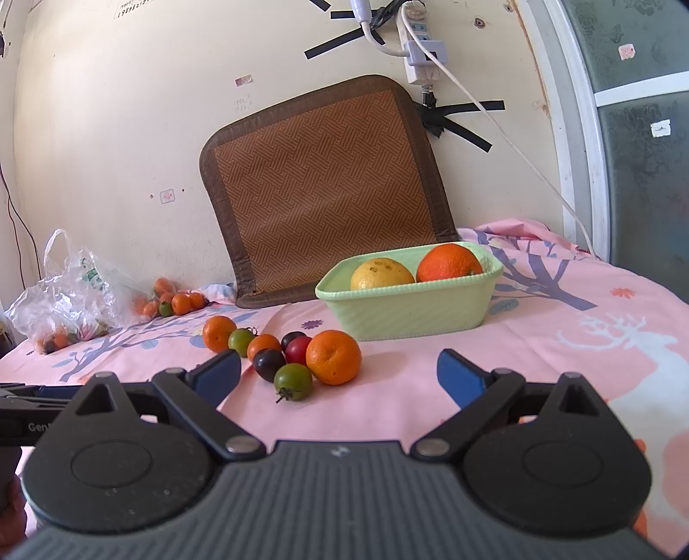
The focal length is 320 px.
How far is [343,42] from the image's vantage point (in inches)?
17.97

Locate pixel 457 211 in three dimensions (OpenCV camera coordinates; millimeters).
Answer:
(210, -116, 527)

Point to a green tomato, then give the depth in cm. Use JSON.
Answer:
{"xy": [294, 381], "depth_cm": 21.7}

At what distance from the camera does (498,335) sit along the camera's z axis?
0.245m

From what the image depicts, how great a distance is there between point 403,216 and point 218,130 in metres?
0.360

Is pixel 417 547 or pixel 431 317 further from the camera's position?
pixel 431 317

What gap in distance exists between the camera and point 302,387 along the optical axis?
8.53 inches

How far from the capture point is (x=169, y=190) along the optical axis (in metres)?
0.548

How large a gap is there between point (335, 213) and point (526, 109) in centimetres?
41.5

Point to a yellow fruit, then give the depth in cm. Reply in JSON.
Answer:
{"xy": [381, 273], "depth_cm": 29.4}

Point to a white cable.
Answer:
(507, 138)

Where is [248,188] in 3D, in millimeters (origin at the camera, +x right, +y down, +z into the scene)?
(-154, -156, 527)

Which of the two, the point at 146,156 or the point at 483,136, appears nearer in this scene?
the point at 483,136

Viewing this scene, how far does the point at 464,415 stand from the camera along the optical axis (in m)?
0.067

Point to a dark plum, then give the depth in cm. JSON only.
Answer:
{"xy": [269, 364], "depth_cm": 24.4}

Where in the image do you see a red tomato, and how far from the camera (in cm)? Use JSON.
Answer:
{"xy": [297, 349], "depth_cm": 25.2}

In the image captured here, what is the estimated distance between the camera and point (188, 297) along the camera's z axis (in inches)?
20.88

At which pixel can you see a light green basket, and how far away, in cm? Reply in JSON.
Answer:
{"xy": [413, 312], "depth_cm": 26.6}

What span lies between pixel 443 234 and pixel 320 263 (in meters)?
0.213

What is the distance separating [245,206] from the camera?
0.538 meters

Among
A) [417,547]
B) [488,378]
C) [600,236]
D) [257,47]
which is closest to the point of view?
[417,547]

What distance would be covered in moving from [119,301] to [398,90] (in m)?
0.597

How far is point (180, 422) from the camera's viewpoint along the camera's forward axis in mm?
67
